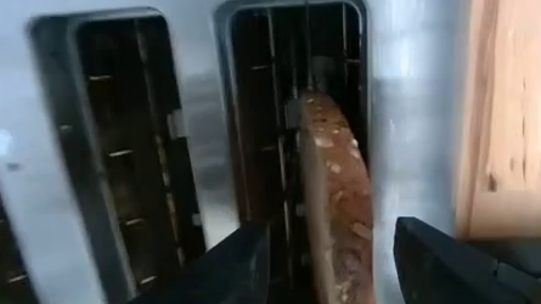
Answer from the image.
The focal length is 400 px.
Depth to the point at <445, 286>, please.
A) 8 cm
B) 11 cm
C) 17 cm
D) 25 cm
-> A
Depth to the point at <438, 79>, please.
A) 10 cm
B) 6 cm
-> A
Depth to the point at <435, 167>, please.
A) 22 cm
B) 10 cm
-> B
